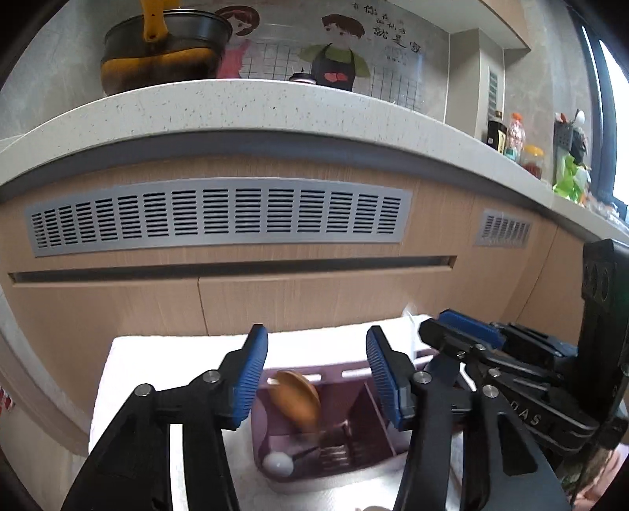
Locate the white cloth and estimate the distance from the camera (centimetres). (157, 354), 27.2 cm
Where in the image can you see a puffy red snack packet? I can't tell, because I don't see any puffy red snack packet.
Locate the wooden spoon with one point. (297, 397)
Is the spot at (171, 325) nearer the camera than the speckled countertop located at (275, 102) is? Return a boolean. False
Along the viewing direction, how far away is the spot at (384, 186) in centimetres? Approximately 29.8 cm.
I want to know how far the spot at (467, 86) is from the camera. (in centimetres) Approximately 64.4 cm.
